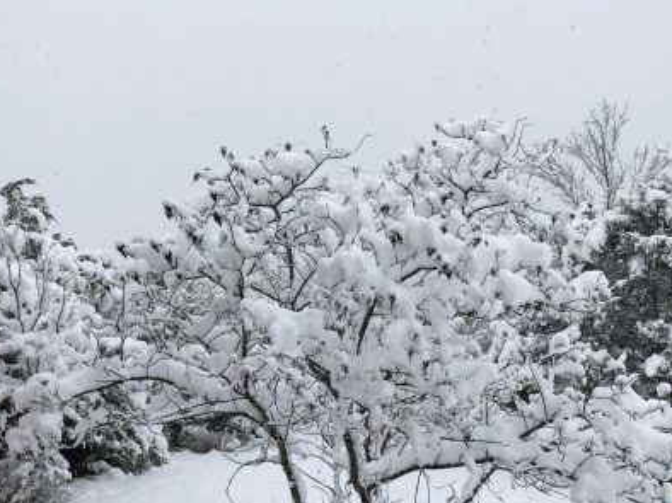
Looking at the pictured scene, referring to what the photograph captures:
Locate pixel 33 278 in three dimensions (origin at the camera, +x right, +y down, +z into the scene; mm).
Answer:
(-3182, 294, 7769)

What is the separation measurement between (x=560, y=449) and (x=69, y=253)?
23.1 ft

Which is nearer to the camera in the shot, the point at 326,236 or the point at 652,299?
the point at 326,236

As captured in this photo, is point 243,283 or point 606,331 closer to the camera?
point 243,283

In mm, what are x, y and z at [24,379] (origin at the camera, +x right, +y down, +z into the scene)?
(-3078, 1269, 7224)

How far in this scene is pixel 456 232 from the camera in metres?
3.35

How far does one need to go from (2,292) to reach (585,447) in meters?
6.18

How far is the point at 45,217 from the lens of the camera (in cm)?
1049

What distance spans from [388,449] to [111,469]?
17.0 ft

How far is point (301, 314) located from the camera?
10.7 feet

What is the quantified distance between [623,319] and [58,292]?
20.9 ft

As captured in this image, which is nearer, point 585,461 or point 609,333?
point 585,461

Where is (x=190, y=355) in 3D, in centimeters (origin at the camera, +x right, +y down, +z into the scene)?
(-76, 54, 378)

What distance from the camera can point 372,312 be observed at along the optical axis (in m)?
3.28

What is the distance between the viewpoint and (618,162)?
20181 mm

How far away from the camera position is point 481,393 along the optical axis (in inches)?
136

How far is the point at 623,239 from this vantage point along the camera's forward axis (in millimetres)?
8436

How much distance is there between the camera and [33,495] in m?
6.75

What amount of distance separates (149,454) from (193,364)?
248 inches

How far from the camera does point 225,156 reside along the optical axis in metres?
3.50

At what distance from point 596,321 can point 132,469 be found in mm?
5958

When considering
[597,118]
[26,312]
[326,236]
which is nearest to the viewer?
[326,236]

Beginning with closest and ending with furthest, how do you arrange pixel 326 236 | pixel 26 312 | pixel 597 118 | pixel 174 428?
pixel 326 236 < pixel 26 312 < pixel 174 428 < pixel 597 118
